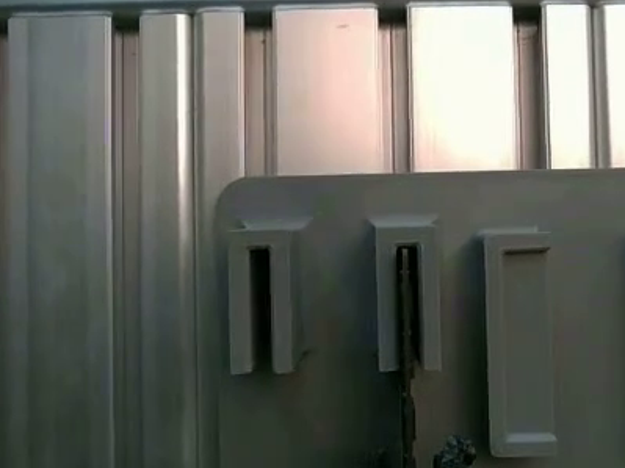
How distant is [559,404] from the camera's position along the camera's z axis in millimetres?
171

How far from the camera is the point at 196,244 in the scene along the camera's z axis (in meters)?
0.183

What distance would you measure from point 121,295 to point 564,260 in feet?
0.417

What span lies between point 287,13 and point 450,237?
3.16 inches

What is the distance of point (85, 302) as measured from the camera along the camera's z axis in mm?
187

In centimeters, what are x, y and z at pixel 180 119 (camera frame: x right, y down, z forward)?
(-3.8, -3.4, 18.3)

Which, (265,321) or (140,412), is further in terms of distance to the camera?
(140,412)

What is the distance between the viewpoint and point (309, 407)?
178mm

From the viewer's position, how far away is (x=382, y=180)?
173 mm

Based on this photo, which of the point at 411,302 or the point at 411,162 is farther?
the point at 411,162

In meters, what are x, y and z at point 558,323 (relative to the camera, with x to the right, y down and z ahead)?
(0.069, 0.025, 0.170)

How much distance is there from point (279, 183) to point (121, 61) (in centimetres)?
6.1

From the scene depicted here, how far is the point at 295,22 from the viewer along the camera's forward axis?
0.179 meters

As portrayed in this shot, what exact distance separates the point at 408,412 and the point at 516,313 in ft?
0.127

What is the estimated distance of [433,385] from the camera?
6.83 inches

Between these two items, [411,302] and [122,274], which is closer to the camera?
[411,302]

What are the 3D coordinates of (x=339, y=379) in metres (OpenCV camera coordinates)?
(0.008, 0.041, 0.176)

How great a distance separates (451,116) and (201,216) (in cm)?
7.8

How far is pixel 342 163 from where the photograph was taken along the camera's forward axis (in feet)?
0.589

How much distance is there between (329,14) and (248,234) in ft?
0.233

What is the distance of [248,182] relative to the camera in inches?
6.98
